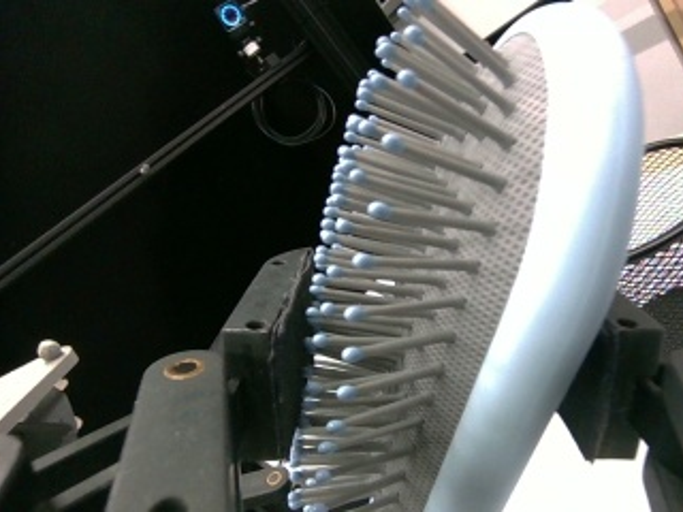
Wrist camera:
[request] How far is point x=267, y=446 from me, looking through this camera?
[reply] 3in
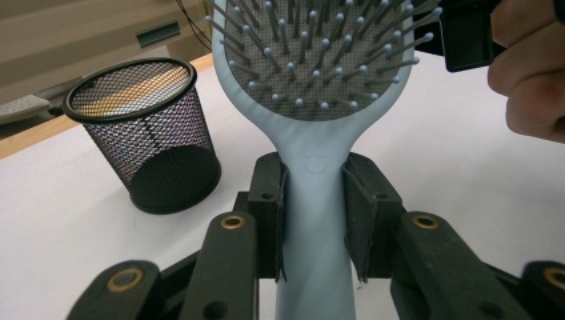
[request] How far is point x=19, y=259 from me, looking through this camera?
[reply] 9in
